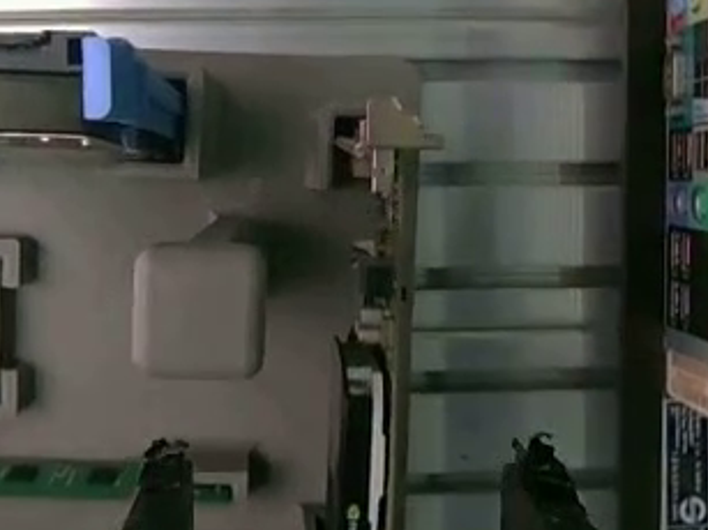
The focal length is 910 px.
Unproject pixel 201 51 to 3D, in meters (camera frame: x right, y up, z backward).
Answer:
(-0.056, 0.079, -0.329)

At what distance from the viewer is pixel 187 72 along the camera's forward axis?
0.293 meters

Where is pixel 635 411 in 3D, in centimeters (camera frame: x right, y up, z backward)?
(10.4, -5.4, -34.6)

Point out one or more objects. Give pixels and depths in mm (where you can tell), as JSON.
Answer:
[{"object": "gpu", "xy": [363, 508], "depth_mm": 274}, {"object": "green memory stick", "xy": [12, 475], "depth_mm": 325}, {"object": "holder", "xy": [77, 171]}]

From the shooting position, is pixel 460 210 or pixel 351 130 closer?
pixel 351 130

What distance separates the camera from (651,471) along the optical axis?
1.145 ft

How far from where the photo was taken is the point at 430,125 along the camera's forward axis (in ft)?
1.131

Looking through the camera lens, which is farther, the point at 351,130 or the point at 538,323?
the point at 538,323

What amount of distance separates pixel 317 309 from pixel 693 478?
153mm

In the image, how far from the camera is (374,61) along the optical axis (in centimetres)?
33.6

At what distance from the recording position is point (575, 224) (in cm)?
35.2

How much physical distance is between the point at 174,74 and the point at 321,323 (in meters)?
0.109

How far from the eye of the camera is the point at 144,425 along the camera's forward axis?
0.342 meters

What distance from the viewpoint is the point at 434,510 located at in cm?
36.1

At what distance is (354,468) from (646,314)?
134 mm

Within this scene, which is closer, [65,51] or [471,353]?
[65,51]

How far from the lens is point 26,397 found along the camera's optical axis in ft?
1.101

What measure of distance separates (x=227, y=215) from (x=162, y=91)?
0.094 metres
